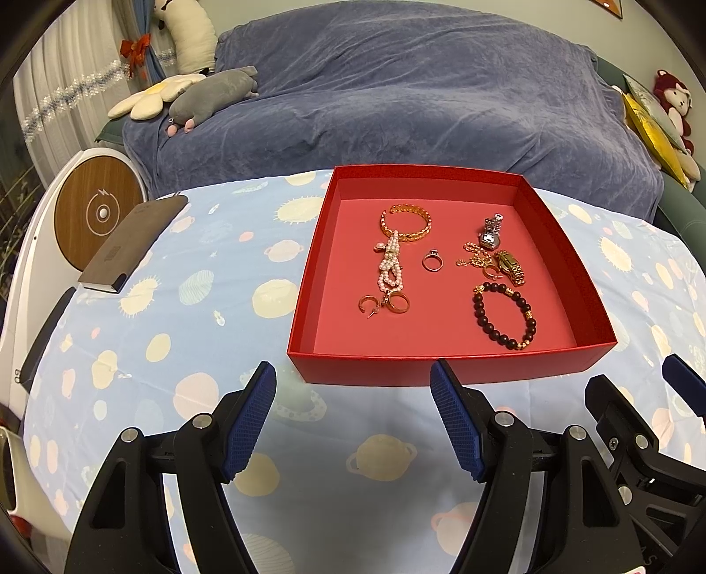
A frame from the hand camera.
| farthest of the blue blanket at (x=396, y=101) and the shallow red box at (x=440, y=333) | the blue blanket |
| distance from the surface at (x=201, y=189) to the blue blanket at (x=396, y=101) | 62 cm |
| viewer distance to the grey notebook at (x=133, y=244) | 31 cm |
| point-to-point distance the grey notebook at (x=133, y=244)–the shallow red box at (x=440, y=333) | 43 cm |
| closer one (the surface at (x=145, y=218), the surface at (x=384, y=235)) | the surface at (x=384, y=235) |
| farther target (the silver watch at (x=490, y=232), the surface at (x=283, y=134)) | the surface at (x=283, y=134) |
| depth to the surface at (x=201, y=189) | 42 cm |
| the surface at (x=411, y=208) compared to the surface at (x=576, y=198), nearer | the surface at (x=411, y=208) |
